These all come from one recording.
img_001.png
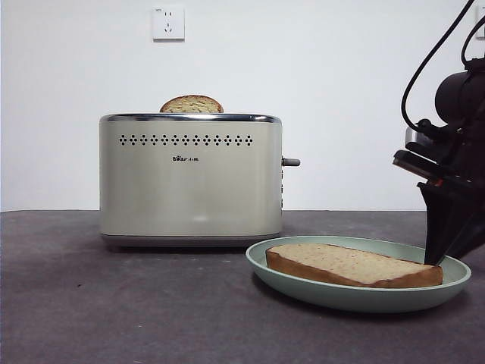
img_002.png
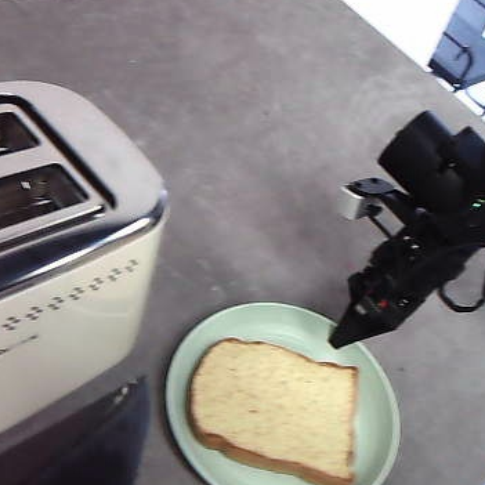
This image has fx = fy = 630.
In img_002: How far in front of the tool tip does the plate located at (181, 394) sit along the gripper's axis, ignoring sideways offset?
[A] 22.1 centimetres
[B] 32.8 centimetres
B
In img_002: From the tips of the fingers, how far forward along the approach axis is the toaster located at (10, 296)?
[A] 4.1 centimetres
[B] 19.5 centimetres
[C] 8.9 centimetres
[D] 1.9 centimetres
B
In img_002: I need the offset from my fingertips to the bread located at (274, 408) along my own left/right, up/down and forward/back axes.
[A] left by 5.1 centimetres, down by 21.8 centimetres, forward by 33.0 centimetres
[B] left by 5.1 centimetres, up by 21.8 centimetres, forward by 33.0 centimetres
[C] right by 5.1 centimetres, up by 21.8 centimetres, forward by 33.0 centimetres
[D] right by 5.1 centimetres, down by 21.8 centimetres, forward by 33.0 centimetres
A
